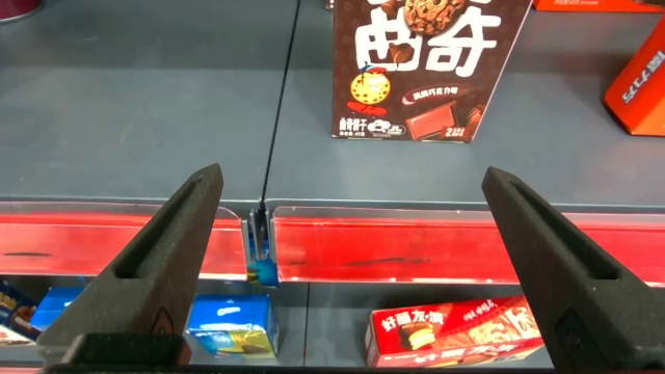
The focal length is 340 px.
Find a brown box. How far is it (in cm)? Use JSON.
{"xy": [422, 68], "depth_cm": 21.1}
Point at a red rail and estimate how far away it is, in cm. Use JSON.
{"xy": [417, 249], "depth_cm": 22.5}
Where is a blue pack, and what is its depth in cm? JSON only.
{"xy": [234, 322], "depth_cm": 48.4}
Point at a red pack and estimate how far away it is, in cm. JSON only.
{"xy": [456, 327], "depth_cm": 48.6}
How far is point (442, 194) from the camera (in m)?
0.219
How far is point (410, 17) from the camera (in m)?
0.188
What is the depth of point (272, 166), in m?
0.229
